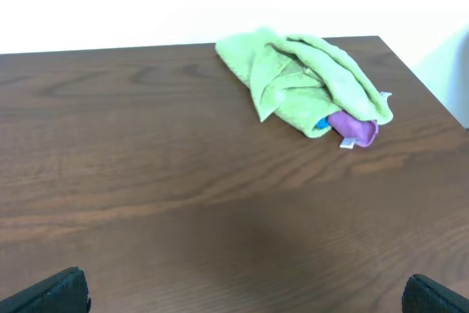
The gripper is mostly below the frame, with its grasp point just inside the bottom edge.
**How far left or right should I steer the arm to line up with the small white tag located at (349, 141)? Round it. Answer in a sentence.**
Relative to the jaws, the side-to-side position of the small white tag located at (349, 141) is 6 inches right.

**how far is the small white tag located at (349, 141) in front of gripper along the direction its pointing
Round it. Answer in a sentence.**
Depth-wise, along the approach, the small white tag located at (349, 141) lies in front of the fingers by 16 inches.

